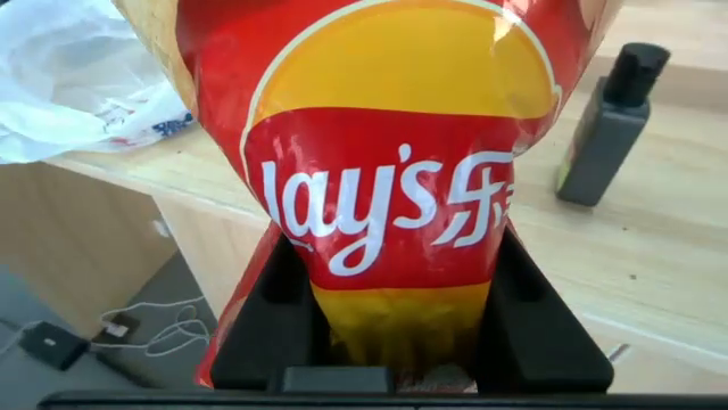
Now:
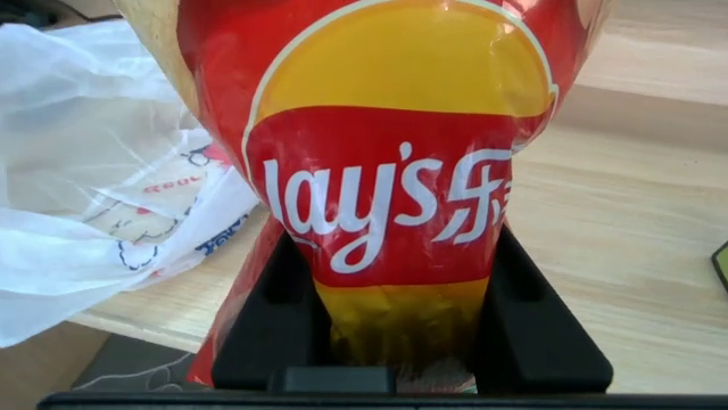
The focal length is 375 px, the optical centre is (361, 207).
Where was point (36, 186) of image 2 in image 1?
[71, 95]
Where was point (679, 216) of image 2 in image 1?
[548, 137]
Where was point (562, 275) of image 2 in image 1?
hidden
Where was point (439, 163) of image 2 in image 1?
moved
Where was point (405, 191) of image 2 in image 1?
moved
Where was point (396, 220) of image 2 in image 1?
moved
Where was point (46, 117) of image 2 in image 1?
[82, 50]
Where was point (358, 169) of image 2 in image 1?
moved
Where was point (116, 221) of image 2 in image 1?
[113, 117]
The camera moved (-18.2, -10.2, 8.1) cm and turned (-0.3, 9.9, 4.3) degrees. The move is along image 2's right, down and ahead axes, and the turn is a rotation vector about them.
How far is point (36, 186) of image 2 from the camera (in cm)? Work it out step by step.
Match in image 1: (71, 95)
Lens distortion: small
Corrected for the turn = (71, 95) rotated by (0.3, -9.9, -4.3) degrees = (-60, 102)
Parallax in x = -60 - 36 = -96 px
Pixels from centre = -60 - 361 = -421 px
Depth = (focal length × move right - pixels from centre × move ahead) / parallax = (375 × (-18.2) - (-421) × 8.1) / (-96) = (-6825 - (-3410.1)) / (-96) = -3414.9 / (-96) = 35.6 cm
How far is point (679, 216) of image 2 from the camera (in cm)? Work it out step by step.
Match in image 1: (548, 137)
Lens distortion: small
Corrected for the turn = (548, 137) rotated by (0.3, -9.9, -4.3) degrees = (468, 129)
Parallax in x = 468 - 679 = -211 px
Pixels from centre = 468 - 361 = 107 px
Depth = (focal length × move right - pixels from centre × move ahead) / parallax = (375 × (-18.2) - 107 × 8.1) / (-211) = (-6825 - 866.7) / (-211) = -7691.7 / (-211) = 36.5 cm
